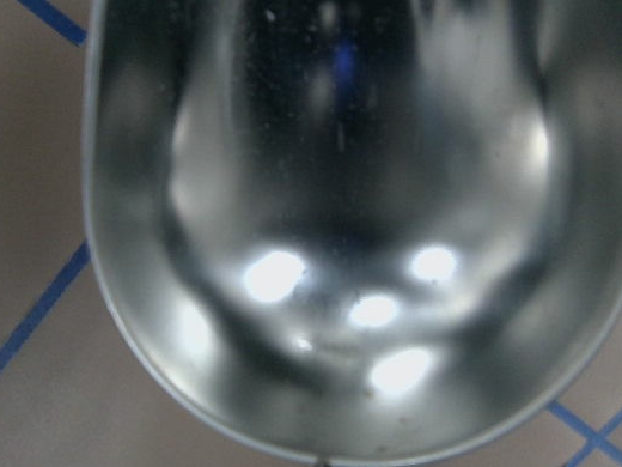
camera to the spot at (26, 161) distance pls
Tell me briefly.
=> Along the camera's viewing axis, the spot at (26, 161) is 0.313 m out.
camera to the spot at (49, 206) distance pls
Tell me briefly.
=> Along the camera's viewing axis, the spot at (49, 206) is 0.323 m out.
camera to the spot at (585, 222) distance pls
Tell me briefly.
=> Along the camera's viewing axis, the spot at (585, 222) is 0.143 m out.
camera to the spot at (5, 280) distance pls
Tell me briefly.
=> Along the camera's viewing axis, the spot at (5, 280) is 0.331 m out.
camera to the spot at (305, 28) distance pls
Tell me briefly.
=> Along the camera's viewing axis, the spot at (305, 28) is 0.140 m out.
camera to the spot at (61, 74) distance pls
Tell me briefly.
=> Along the camera's viewing axis, the spot at (61, 74) is 0.303 m out.
